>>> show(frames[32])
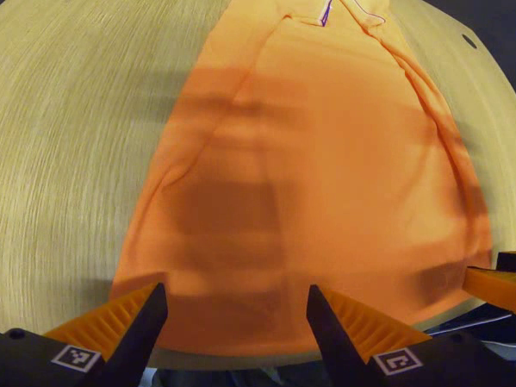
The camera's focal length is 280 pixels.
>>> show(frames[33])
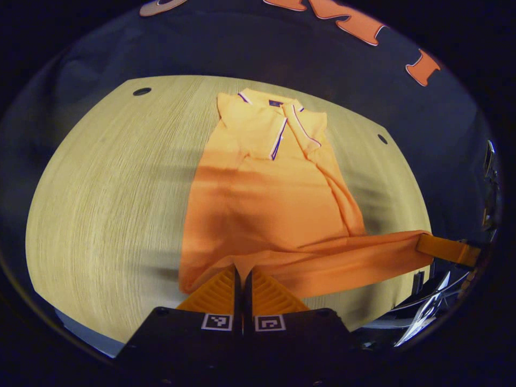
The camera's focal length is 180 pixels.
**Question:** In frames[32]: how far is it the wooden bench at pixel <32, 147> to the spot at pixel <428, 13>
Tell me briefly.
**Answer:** Roughly 799 mm.

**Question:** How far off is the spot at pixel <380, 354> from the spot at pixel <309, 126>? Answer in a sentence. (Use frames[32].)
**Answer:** I'd say 193 mm.

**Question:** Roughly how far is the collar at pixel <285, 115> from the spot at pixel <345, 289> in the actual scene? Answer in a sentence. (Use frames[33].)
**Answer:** The distance is about 416 mm.

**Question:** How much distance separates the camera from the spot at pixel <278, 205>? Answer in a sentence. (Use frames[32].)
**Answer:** It's roughly 194 mm from the lens.

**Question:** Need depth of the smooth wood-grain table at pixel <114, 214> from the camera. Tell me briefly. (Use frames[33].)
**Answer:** Depth: 176 mm.

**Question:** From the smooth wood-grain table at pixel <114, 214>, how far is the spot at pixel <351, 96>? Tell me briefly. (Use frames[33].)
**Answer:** 793 mm

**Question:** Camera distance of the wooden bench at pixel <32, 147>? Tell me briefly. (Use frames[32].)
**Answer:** Roughly 158 mm from the viewpoint.

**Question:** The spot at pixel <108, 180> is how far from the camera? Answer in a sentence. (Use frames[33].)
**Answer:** I'd estimate 194 mm.

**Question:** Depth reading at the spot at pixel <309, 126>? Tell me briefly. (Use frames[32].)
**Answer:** Somewhere near 220 mm.

